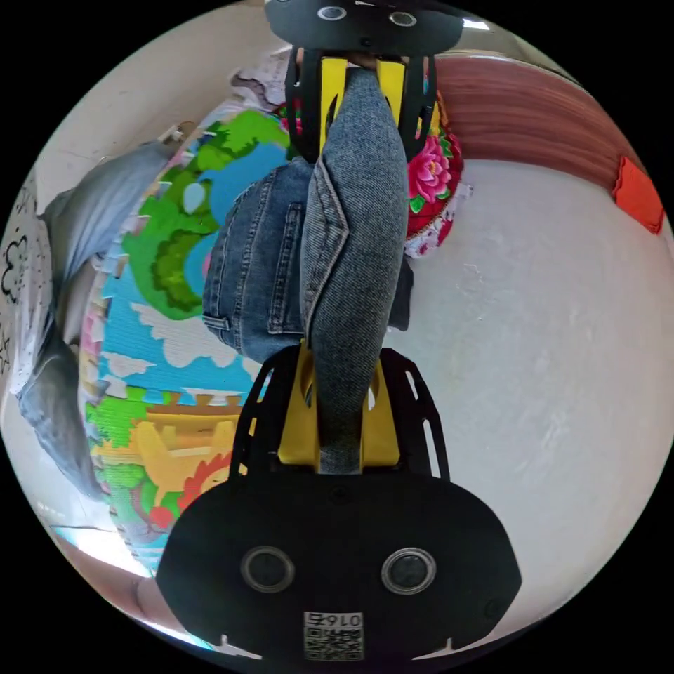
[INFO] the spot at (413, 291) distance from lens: 908 mm
